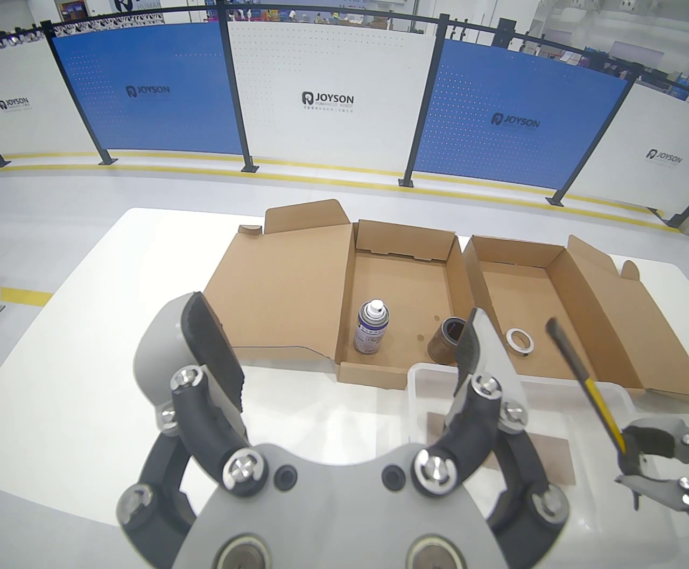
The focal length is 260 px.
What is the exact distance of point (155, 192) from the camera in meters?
2.12

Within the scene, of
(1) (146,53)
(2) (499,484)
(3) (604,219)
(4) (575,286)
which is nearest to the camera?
(2) (499,484)

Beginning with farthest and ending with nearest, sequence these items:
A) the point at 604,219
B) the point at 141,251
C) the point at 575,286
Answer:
the point at 604,219
the point at 141,251
the point at 575,286

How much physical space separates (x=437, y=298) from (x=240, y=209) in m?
1.93

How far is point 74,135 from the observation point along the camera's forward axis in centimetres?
228.1

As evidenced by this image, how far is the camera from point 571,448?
1.151ft

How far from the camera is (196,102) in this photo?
201.8 centimetres

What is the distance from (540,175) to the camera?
88.77 inches

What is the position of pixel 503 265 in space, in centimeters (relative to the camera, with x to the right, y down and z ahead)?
(36.9, -6.7, 57.4)

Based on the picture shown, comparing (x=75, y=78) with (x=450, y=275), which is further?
(x=75, y=78)

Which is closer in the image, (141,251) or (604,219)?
(141,251)

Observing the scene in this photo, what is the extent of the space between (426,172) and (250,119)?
5.285 ft

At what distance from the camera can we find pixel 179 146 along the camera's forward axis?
7.622 ft

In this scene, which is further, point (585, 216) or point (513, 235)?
point (585, 216)

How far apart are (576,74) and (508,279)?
91.26 inches

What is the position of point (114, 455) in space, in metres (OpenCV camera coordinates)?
(-0.297, 0.210, 0.315)

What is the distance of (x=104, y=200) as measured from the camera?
2.02 m

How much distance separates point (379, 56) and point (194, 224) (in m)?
1.99

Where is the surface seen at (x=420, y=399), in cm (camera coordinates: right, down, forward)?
(12.3, 15.7, 38.9)

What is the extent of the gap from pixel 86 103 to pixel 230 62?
56.02 inches

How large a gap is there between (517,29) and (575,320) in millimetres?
2264

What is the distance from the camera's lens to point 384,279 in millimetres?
529

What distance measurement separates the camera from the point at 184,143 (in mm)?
2304
